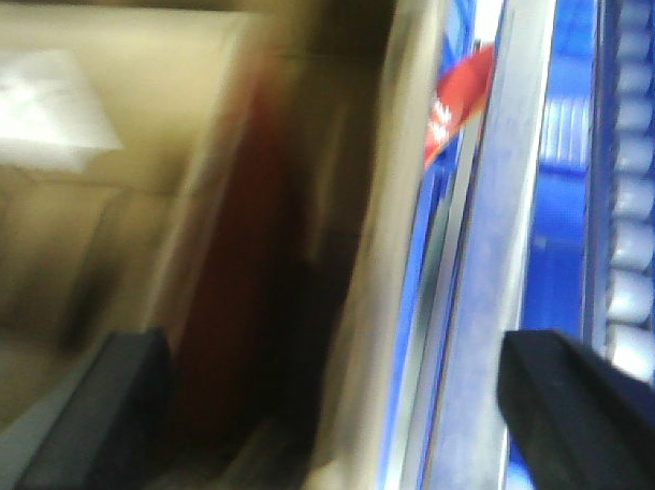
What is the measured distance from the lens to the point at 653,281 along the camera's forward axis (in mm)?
324

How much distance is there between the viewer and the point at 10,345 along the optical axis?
33.7 cm

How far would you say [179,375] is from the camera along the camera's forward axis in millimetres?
198

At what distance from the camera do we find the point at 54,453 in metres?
0.080

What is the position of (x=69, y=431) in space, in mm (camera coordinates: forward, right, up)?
(85, -40, -29)

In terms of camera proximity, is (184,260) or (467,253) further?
(467,253)

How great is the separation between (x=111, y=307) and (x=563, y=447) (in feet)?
1.019

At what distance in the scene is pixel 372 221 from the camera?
6.38 inches

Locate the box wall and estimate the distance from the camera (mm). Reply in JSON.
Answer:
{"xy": [384, 308], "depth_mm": 145}

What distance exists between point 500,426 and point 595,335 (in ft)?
0.295

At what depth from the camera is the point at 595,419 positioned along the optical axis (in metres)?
0.087

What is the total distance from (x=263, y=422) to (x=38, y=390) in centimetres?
14.0

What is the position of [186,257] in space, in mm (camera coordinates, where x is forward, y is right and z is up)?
(180, -48, -4)

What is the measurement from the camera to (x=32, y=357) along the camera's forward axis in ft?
1.096

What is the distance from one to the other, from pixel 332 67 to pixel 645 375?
298 millimetres

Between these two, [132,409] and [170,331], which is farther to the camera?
[170,331]

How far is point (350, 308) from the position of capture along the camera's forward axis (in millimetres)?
154

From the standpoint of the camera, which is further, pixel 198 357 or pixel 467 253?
pixel 467 253
